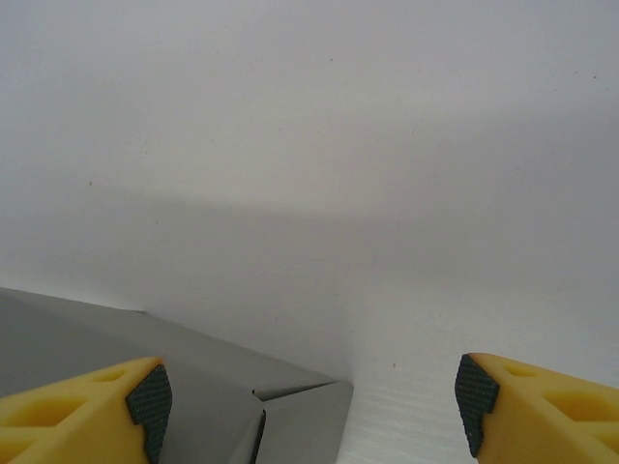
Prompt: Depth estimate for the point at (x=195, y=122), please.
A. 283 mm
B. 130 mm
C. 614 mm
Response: A

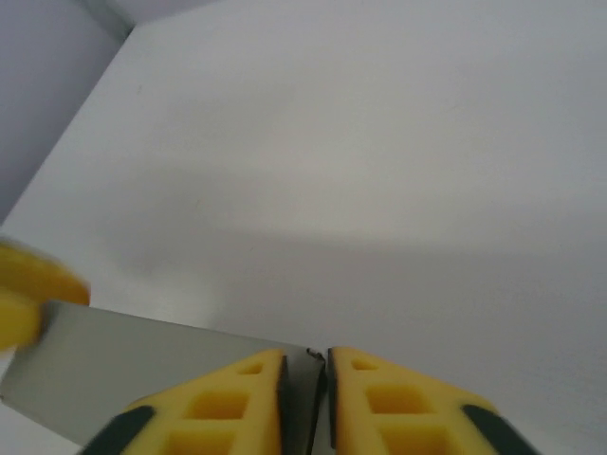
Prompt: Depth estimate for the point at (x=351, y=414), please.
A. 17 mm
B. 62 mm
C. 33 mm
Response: B

